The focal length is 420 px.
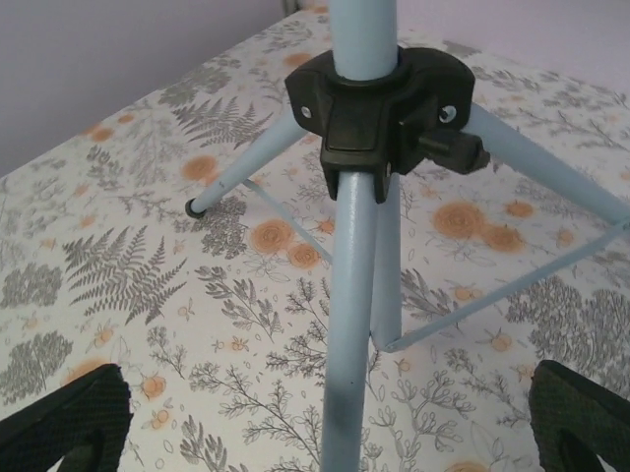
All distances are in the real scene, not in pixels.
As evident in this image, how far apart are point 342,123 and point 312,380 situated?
0.228 m

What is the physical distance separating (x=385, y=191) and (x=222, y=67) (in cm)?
57.4

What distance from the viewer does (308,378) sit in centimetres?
31.0

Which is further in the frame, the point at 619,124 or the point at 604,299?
the point at 619,124

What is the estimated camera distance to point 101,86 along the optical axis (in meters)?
0.614

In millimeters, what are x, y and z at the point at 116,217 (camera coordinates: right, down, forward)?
(-212, -19, 454)

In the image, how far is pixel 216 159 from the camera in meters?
0.492

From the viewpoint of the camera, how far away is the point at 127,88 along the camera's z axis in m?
0.642

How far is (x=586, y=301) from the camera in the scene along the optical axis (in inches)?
12.28

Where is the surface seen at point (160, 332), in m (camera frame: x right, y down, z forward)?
(-0.129, 0.081, 0.355)

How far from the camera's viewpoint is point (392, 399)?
290 mm

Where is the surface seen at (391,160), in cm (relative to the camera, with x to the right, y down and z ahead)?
(2.4, -2.3, 13.1)

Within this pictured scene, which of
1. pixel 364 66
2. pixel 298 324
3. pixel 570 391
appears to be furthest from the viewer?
pixel 298 324

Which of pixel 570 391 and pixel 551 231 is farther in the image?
pixel 551 231

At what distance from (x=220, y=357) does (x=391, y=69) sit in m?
0.267

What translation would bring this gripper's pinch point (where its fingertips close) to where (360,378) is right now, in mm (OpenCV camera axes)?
(10, 9, 35)

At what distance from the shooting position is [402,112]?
13.1 centimetres

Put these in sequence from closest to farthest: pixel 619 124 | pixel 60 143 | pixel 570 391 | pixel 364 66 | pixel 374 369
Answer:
pixel 570 391
pixel 364 66
pixel 374 369
pixel 619 124
pixel 60 143

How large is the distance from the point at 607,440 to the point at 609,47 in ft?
1.684

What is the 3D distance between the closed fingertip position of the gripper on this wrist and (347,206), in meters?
0.055

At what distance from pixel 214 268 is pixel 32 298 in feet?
0.581

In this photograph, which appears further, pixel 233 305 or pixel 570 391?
pixel 233 305

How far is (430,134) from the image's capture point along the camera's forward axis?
0.133 metres

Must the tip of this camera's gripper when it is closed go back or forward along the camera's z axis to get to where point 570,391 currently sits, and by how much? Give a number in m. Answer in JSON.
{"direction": "back", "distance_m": 0.018}

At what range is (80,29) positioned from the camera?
563 millimetres

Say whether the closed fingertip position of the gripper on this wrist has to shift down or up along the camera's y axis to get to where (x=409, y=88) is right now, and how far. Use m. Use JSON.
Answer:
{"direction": "up", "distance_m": 0.081}
